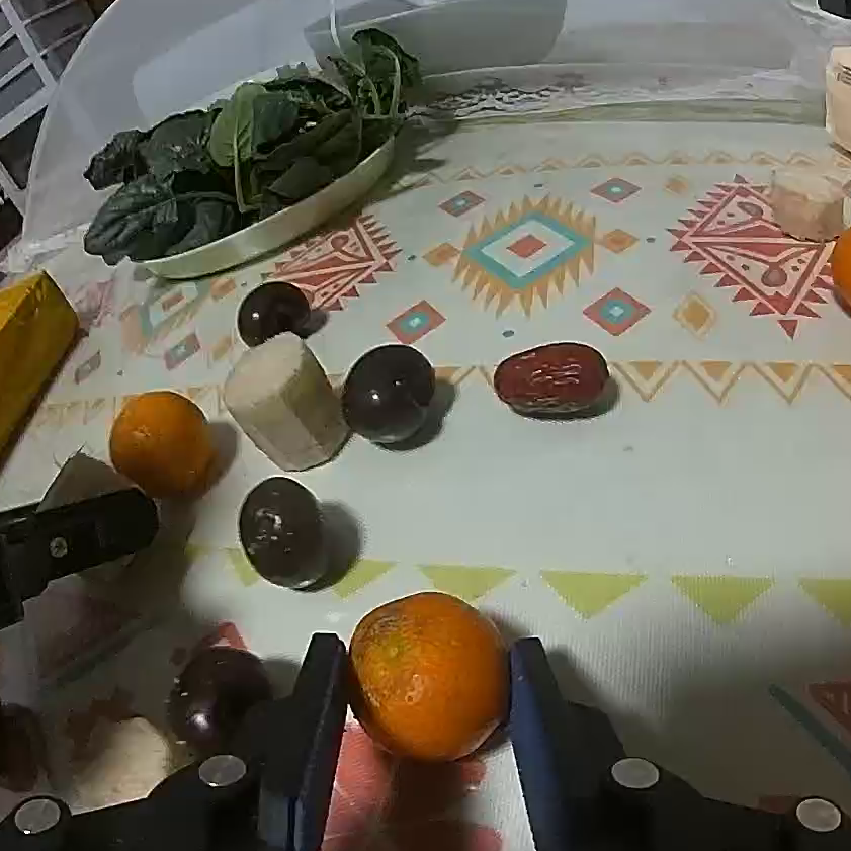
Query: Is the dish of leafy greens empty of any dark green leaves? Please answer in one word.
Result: No
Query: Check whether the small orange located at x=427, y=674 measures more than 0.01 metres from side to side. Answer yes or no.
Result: yes
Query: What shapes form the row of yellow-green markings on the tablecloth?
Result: Triangles
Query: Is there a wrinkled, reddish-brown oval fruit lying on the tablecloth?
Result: Yes, there is.
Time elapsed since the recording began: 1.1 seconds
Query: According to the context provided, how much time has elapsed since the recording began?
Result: 1.1 seconds
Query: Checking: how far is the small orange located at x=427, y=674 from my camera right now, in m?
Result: 0.105 metres
